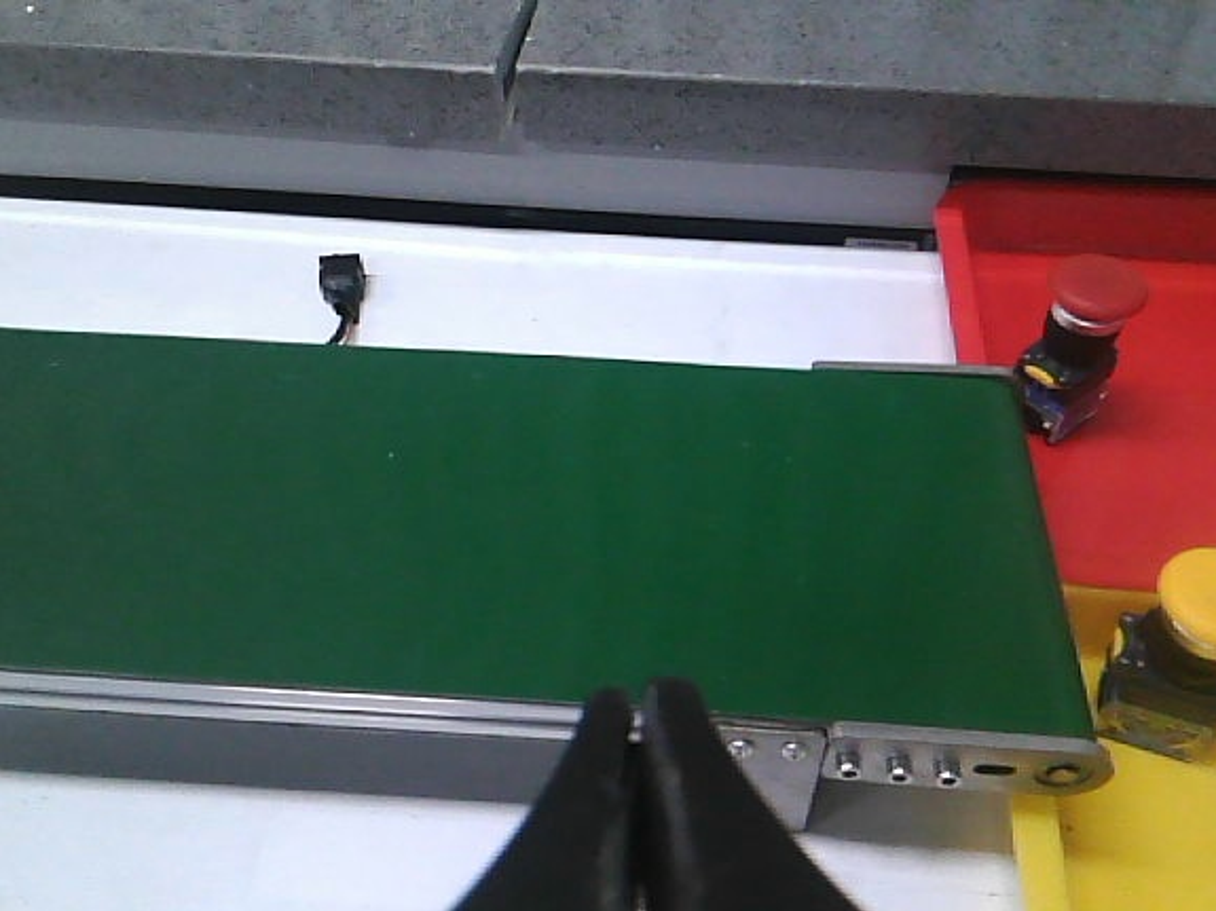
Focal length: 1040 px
Q: With 12 o'clock as straight ahead, which is closer to the direction of the red-capped button at (x=1102, y=290) for a viewer in front of the camera looking back at it: 3 o'clock or 9 o'clock?
A) 3 o'clock
B) 9 o'clock
A: B
Q: Which half of the photo could you skip when looking for the part of the red tray at (x=1198, y=455), right or left?
A) right
B) left
A: B
